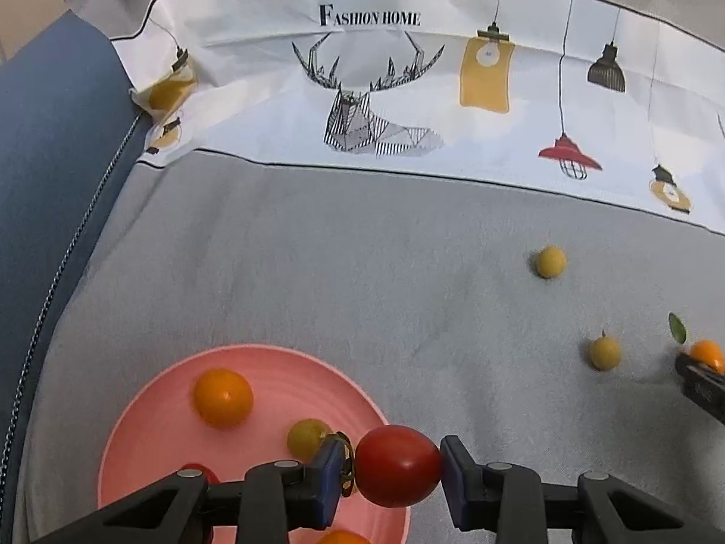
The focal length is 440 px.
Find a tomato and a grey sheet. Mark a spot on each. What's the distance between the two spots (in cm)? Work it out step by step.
Tomato: at (398, 468), depth ≈ 12.8 cm
Grey sheet: at (401, 280), depth ≈ 35.8 cm
Difference in the image plane ≈ 8.6 cm
Depth difference = 35.8 − 12.8 = 23.0 cm
Straight-line distance = √(difference in the image plane² + depth difference²) = √(8.6² + 23.0²) = 24.6 cm
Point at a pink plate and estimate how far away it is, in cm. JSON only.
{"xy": [160, 435], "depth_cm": 26.3}
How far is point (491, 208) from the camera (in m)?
0.406
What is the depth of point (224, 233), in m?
0.360
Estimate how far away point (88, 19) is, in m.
0.320
